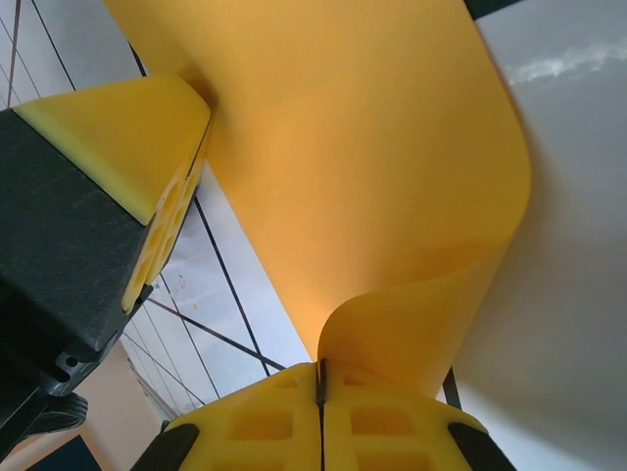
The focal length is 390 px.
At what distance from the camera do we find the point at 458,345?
7.9 centimetres

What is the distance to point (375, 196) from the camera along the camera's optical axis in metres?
0.08

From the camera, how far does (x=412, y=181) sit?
0.07 metres

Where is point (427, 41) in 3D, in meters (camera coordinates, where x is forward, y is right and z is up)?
(0.061, 0.018, 0.031)

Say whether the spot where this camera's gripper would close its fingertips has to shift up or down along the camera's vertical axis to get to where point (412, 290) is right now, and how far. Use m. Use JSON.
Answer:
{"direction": "up", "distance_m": 0.024}

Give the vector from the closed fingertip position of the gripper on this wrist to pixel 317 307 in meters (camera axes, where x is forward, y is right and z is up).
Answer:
(0.028, -0.001, 0.013)

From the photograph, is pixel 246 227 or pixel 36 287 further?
pixel 246 227

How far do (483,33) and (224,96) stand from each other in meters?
0.07

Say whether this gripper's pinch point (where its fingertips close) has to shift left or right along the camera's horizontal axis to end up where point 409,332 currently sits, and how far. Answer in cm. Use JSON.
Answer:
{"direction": "right", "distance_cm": 1.8}

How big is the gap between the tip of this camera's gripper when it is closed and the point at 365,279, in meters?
0.03

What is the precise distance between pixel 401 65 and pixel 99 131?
0.07 meters

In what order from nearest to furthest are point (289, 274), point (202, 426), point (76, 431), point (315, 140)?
1. point (202, 426)
2. point (315, 140)
3. point (289, 274)
4. point (76, 431)

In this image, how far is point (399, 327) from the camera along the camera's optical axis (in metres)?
0.08

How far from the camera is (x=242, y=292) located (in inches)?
6.32

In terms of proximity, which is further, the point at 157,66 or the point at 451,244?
the point at 157,66

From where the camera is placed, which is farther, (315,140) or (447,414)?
(315,140)

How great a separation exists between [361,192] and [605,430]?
0.06 m

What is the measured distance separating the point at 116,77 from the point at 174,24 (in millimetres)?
66

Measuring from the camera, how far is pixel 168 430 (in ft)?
0.21

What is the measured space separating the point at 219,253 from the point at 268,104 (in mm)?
80

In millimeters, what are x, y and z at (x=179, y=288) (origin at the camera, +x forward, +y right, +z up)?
(228, -79, -29)

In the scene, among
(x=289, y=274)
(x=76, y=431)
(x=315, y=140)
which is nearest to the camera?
(x=315, y=140)

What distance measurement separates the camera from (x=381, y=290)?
0.259 feet

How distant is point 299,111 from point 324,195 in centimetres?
2.1

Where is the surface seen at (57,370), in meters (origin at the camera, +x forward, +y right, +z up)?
(0.102, -0.068, -0.035)

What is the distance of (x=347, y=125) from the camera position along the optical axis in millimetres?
81

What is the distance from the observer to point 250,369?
196mm
